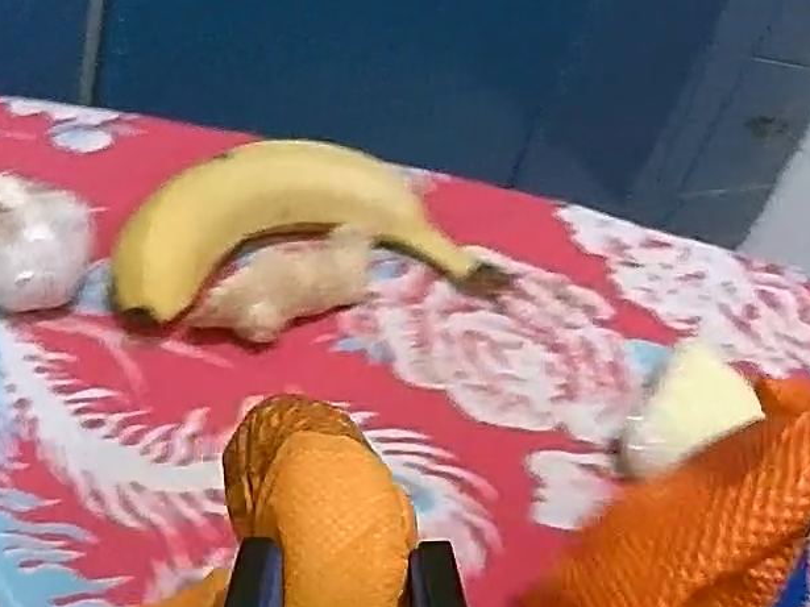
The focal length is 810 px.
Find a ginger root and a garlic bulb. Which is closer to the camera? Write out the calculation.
Ginger root: pixel (294, 283), depth: about 29.2 cm
Garlic bulb: pixel (17, 250), depth: about 25.2 cm
Compare the depths: 25.2 < 29.2
Closer: garlic bulb
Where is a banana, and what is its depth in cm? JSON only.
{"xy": [268, 217], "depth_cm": 31.8}
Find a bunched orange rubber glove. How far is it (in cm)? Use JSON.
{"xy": [340, 533], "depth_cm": 11.8}
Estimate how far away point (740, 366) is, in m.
0.362
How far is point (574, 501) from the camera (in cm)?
27.5
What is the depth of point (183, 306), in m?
0.275
